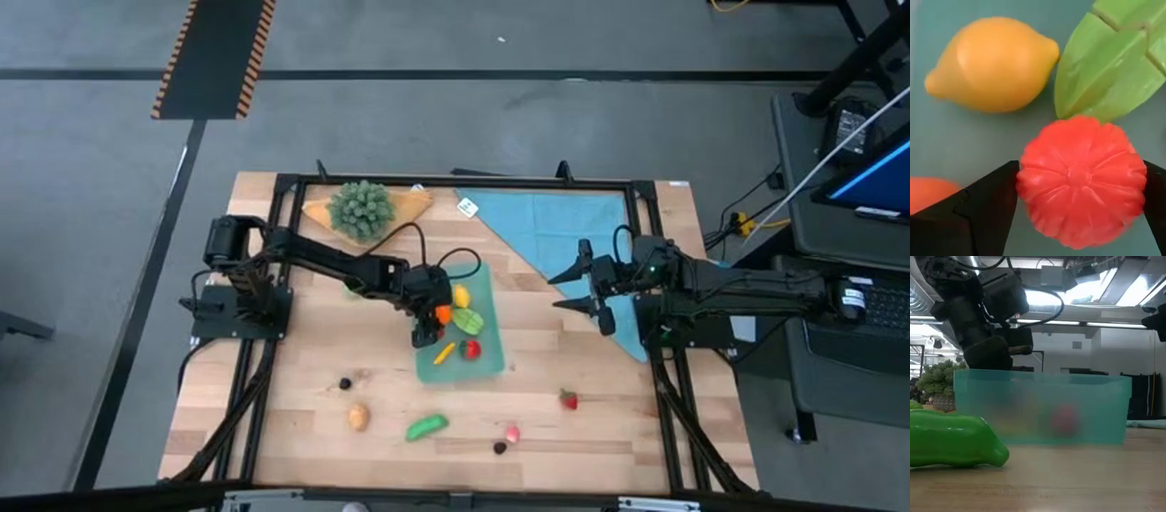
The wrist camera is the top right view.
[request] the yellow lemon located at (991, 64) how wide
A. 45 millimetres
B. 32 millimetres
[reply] A
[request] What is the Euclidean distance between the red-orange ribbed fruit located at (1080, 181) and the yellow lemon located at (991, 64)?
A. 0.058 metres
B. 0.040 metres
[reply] A
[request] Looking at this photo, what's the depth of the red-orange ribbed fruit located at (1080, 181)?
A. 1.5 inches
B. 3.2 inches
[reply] B
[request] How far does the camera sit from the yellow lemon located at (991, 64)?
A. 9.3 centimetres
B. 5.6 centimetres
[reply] A
